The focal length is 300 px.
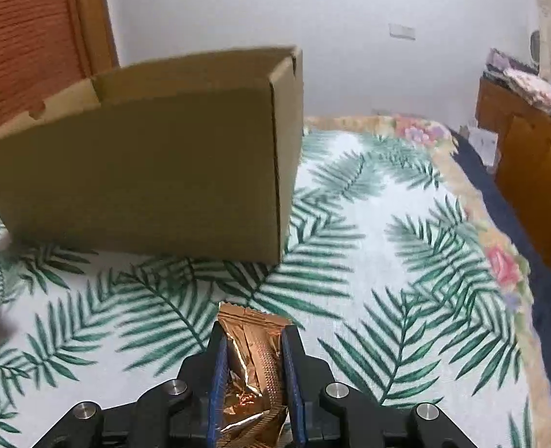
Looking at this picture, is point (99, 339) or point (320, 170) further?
point (320, 170)

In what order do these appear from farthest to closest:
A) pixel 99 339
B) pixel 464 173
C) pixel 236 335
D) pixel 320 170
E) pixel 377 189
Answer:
pixel 464 173 > pixel 320 170 > pixel 377 189 > pixel 99 339 > pixel 236 335

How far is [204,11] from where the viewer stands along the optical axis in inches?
61.61

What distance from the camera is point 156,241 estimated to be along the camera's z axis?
0.21 m

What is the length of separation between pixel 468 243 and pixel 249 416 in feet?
0.72

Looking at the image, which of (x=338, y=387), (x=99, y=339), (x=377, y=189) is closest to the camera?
(x=338, y=387)

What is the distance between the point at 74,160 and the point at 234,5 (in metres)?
1.93

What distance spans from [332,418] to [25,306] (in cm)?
24.6

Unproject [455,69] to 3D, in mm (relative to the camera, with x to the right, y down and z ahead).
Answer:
(1207, -1062, 1543)

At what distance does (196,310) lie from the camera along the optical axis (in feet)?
0.58

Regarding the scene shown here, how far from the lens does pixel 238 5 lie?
5.010 ft

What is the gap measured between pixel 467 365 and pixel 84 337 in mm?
244

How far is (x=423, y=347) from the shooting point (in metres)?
0.15

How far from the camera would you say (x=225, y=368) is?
0.09 m

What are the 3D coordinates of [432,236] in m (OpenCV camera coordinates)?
(0.132, 0.008, 0.226)

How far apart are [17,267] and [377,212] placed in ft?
1.14

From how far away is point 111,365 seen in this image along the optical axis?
14.4 centimetres

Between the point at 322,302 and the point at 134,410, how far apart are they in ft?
0.45

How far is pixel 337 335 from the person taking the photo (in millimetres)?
161

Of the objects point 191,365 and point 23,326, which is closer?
point 191,365

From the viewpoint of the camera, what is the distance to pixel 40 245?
0.23 metres

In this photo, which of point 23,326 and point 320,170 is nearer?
point 23,326

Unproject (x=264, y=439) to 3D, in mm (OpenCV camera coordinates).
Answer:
(-3, 78, 88)
